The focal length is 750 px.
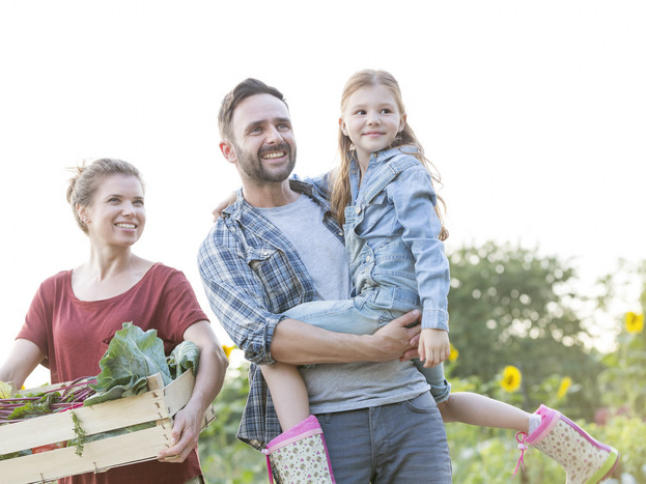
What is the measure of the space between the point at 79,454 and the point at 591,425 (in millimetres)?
4946

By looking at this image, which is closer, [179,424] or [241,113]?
[179,424]

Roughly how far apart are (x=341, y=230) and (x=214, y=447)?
287cm

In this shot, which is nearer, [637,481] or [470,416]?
[470,416]

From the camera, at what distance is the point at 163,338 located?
2.61m

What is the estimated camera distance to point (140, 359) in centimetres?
217

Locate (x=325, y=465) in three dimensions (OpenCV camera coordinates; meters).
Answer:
(0.01, 0.68, 2.26)

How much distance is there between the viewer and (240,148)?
263 cm

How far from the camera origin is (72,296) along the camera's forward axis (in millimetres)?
2724

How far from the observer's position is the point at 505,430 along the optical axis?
587 centimetres

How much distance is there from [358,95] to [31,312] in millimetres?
1446

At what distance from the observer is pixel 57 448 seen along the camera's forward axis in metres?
2.37

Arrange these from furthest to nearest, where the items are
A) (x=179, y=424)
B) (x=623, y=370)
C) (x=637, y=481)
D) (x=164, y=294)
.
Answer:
(x=623, y=370)
(x=637, y=481)
(x=164, y=294)
(x=179, y=424)

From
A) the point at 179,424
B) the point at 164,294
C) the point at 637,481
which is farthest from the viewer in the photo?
the point at 637,481

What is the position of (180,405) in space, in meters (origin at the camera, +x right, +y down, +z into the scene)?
(-0.43, 0.50, 2.28)

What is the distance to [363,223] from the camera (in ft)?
8.28

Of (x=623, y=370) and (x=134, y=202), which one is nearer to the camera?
(x=134, y=202)

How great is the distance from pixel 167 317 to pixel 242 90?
2.80 feet

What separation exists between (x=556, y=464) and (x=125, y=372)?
12.2 ft

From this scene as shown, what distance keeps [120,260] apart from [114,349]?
659 millimetres

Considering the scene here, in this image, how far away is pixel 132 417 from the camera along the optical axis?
2.16 meters

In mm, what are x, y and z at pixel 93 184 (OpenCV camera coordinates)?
(-834, -208, 2710)

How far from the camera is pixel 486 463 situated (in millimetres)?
4862
